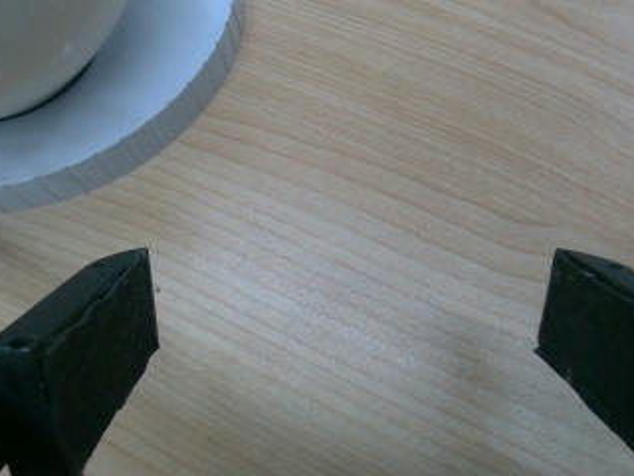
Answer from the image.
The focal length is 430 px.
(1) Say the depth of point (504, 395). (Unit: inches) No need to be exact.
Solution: 5in
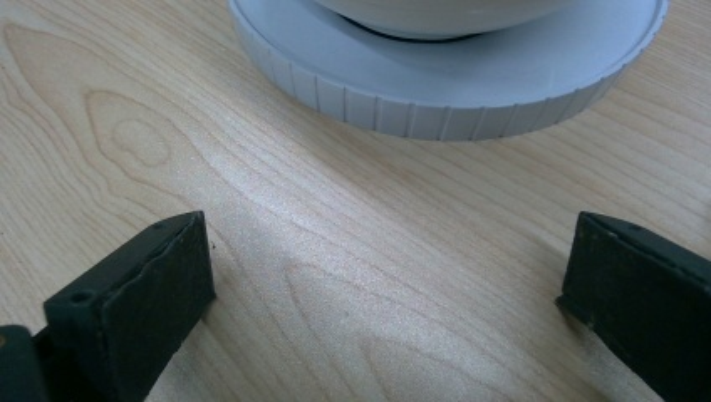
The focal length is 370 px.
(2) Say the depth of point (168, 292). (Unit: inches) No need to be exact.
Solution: 3in
